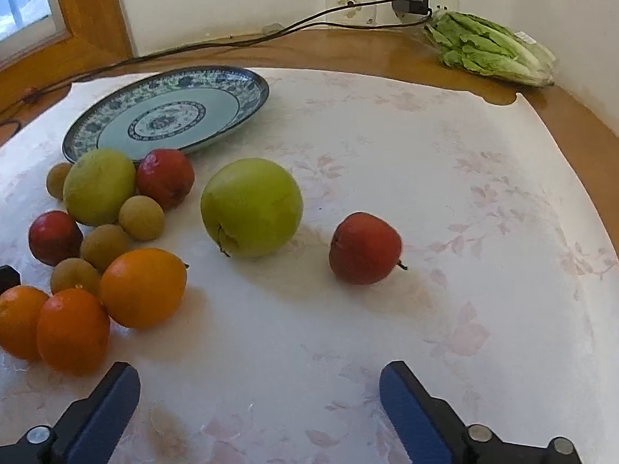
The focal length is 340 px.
Q1. With the camera turning leftward, would whatever is at the centre of the current view leave the shot earlier or later than the bagged lettuce?
[A] later [B] earlier
A1. [A]

Q2. If this photo were rotated 90 degrees clockwise, would the bagged lettuce be above or below the green apple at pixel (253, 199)?
[A] below [B] above
A2. [A]

Q3. Where, right or left, would the blue patterned plate at pixel (180, 109) be in a top-bottom flipped copy of the picture?
[A] left [B] right
A3. [A]

Q4. If depth keying removed only the more distant of the green apple and the bagged lettuce, would the bagged lettuce stay in the picture?
[A] no [B] yes
A4. [A]

